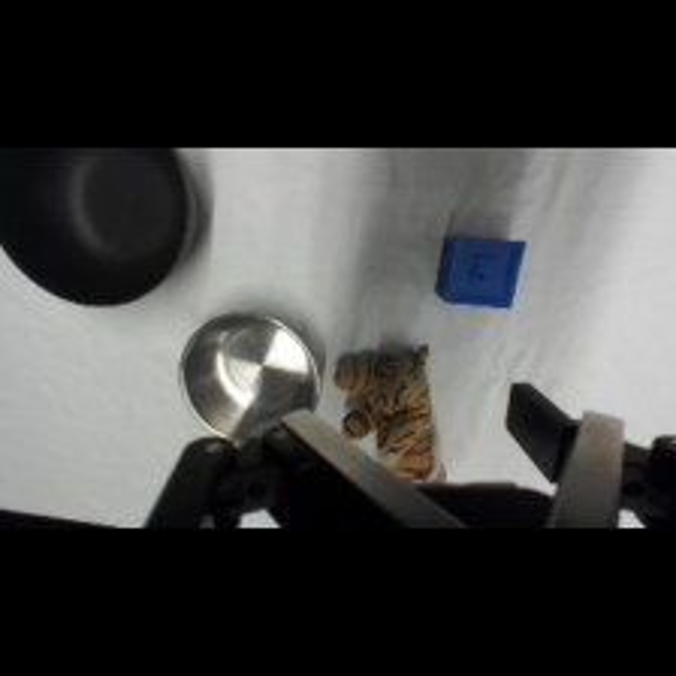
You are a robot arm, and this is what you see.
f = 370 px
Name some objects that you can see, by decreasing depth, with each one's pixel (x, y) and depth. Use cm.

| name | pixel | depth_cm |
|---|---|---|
| silver metal bowl | [242, 372] | 39.4 |
| black bowl | [89, 224] | 36.4 |
| tiger plush toy | [396, 405] | 34.2 |
| blue toy block | [484, 273] | 30.3 |

